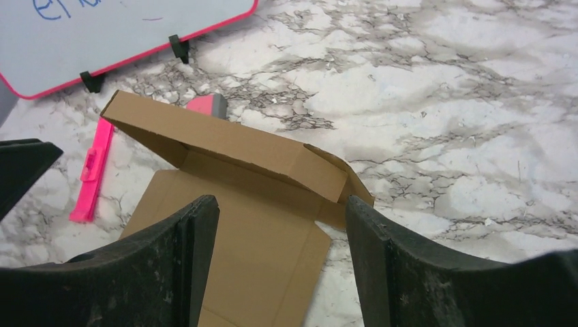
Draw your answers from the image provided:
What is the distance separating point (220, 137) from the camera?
230 mm

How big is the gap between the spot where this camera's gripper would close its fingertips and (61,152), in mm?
188

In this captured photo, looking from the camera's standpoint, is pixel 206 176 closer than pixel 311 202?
No

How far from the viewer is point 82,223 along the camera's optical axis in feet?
1.288

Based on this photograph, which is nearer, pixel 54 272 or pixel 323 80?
pixel 54 272

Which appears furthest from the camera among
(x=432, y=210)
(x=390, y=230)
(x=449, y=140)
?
(x=449, y=140)

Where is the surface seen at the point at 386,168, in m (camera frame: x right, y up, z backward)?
(0.106, -0.004, -0.330)

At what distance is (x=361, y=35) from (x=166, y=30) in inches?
10.88

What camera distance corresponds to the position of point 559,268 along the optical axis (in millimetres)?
34

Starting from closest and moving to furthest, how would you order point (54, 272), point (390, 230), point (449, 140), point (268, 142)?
point (54, 272), point (390, 230), point (268, 142), point (449, 140)

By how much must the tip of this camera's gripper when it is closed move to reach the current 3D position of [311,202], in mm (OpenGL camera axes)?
(29, -23, -185)

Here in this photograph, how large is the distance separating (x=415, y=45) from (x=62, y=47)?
501 millimetres

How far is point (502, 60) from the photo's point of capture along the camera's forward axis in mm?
344

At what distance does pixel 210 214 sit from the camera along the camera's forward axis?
136 mm

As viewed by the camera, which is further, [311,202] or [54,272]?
[311,202]

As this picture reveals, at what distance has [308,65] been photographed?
0.400m

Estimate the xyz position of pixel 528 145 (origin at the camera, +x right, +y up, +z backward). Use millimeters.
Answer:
(249, 21, -306)

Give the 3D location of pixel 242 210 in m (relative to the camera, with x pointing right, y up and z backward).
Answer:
(-0.057, -0.053, -0.350)

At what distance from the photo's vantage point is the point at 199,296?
120 mm

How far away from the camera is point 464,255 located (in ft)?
0.249

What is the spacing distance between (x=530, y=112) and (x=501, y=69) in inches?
2.43

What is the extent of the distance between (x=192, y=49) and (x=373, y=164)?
12.92 inches

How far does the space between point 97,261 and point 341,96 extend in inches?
13.44

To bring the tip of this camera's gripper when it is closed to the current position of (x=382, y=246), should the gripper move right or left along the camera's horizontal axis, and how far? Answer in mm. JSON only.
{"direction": "right", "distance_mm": 32}

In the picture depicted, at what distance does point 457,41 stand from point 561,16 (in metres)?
0.115

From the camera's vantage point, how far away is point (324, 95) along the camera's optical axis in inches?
14.92

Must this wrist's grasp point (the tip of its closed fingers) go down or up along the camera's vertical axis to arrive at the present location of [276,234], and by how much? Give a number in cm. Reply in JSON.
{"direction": "down", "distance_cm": 5.9}
